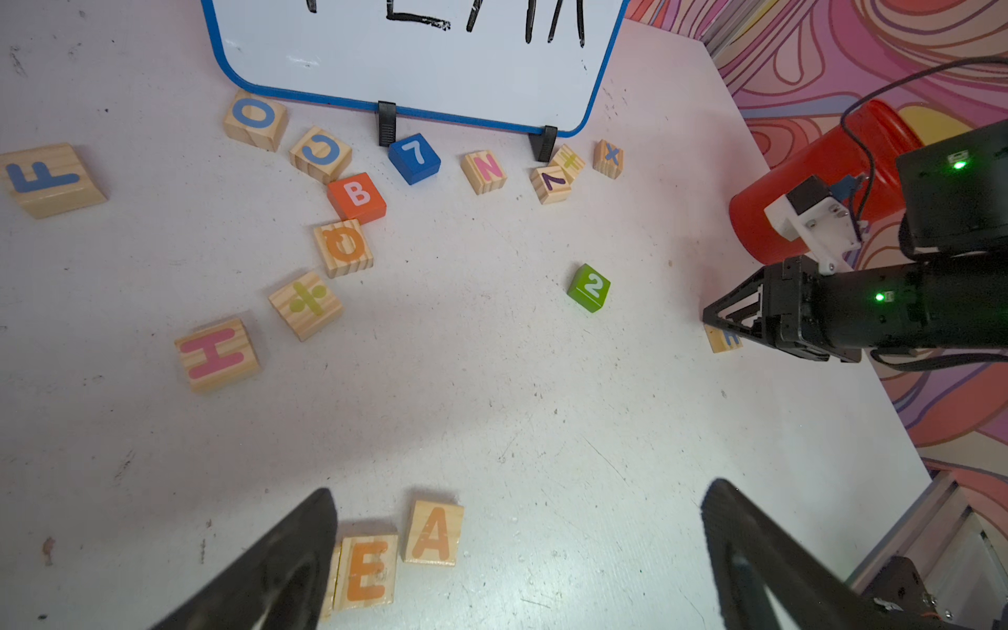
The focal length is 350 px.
**To help someone find the block at column 215, row 350, should I tell them to look left of the green cube at column 589, row 287 in the image? Format: JSON**
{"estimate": "yes"}

**To move the blue cube at column 415, row 158 onto the spot of the green cube at column 589, row 287 by the shortest path, which way does it go in the image, right or left? Format: JSON**
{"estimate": "right"}

**If this photo were flipped left-to-right, would the block at column 215, row 350 appear to the right or left of the blue cube at column 415, row 158? Format: JSON**
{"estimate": "right"}

**If the green cube at column 589, row 287 and the block at column 215, row 350 were slid sideways until both sat on one line of sight from the camera, which would be hidden behind the other, the block at column 215, row 350 or the green cube at column 589, row 287? Format: JSON**
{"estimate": "the green cube"}

